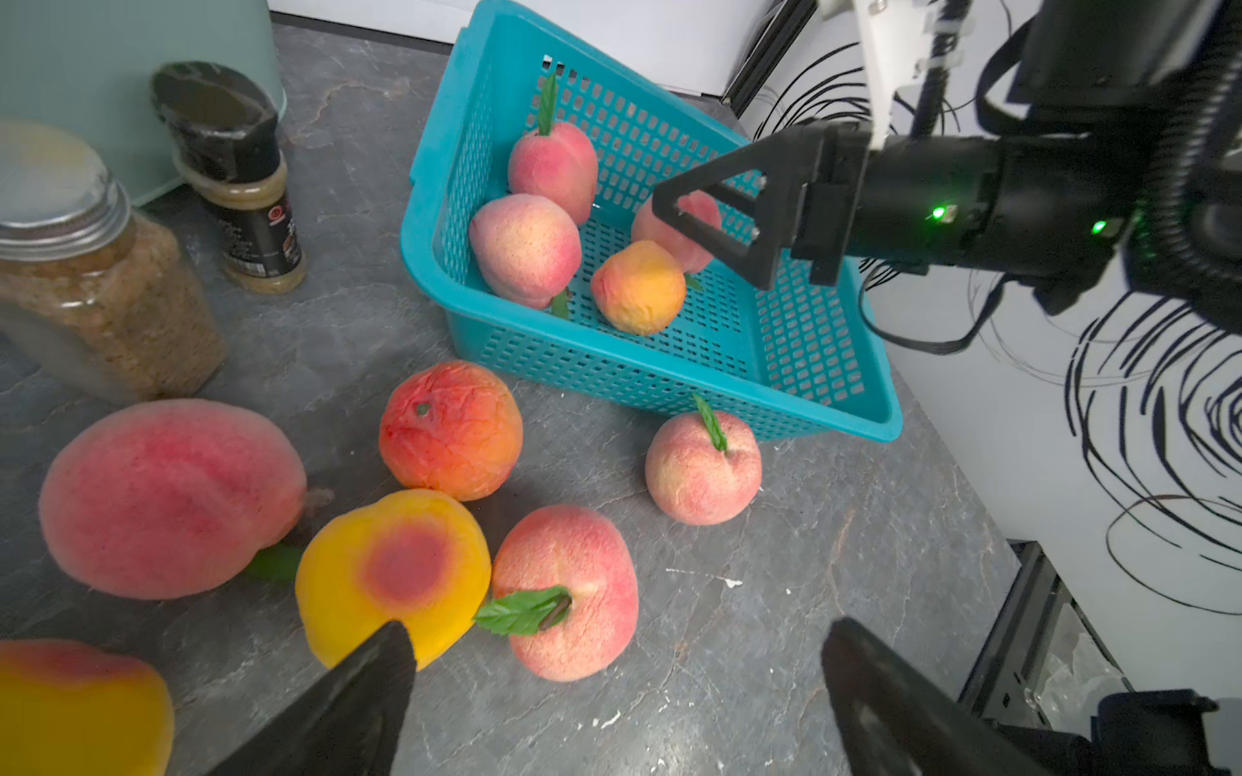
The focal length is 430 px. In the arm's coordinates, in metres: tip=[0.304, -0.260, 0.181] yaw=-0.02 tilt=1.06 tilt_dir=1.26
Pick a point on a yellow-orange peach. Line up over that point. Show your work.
Yellow-orange peach: at (640, 279)
Where the gripper would land: (465, 651)
Offset right in the image ≈ 0.075 m
Offset up in the image ≈ 0.220 m
Image right, in the arm's axes = (cos(yaw), sin(yaw)) = (cos(-0.02), sin(-0.02)) = (1.000, -0.020)
Image up, in the arm's axes = (-sin(yaw), cos(yaw)) = (0.020, 1.000)
Move = offset right · image right + offset up · image up = 0.075 · (1.000, -0.020) + 0.220 · (0.020, 1.000) = (0.079, 0.218) m
New position = tip + move = (0.304, -0.260) + (0.079, 0.218) = (0.383, -0.042) m
Length of the move = √(0.079² + 0.218²) = 0.232 m
Lined up to begin with (within 0.02 m)? 0.232 ≥ 0.02, so no
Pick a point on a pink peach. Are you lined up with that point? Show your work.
Pink peach: at (524, 235)
Where the gripper would land: (465, 651)
Offset right in the image ≈ -0.012 m (as if seen from straight overhead; perspective puts the point's pixel right of the landing spot)
Offset up in the image ≈ 0.214 m
Image right, in the arm's axes = (cos(yaw), sin(yaw)) = (cos(-0.02), sin(-0.02)) = (1.000, -0.020)
Image up, in the arm's axes = (-sin(yaw), cos(yaw)) = (0.020, 1.000)
Move = offset right · image right + offset up · image up = -0.012 · (1.000, -0.020) + 0.214 · (0.020, 1.000) = (-0.008, 0.214) m
New position = tip + move = (0.304, -0.260) + (-0.008, 0.214) = (0.296, -0.046) m
Length of the move = √((-0.008)² + 0.214²) = 0.214 m
Lined up (within 0.02 m)? 0.214 ≥ 0.02, so no
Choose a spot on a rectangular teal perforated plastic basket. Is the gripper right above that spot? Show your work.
Rectangular teal perforated plastic basket: at (778, 354)
Where the gripper would land: (465, 651)
Offset right in the image ≈ 0.251 m
Offset up in the image ≈ 0.236 m
Image right, in the arm's axes = (cos(yaw), sin(yaw)) = (cos(-0.02), sin(-0.02)) = (1.000, -0.020)
Image up, in the arm's axes = (-sin(yaw), cos(yaw)) = (0.020, 1.000)
Move = offset right · image right + offset up · image up = 0.251 · (1.000, -0.020) + 0.236 · (0.020, 1.000) = (0.256, 0.231) m
New position = tip + move = (0.304, -0.260) + (0.256, 0.231) = (0.560, -0.029) m
Length of the move = √(0.256² + 0.231²) = 0.345 m
Lined up (within 0.02 m)? 0.345 ≥ 0.02, so no
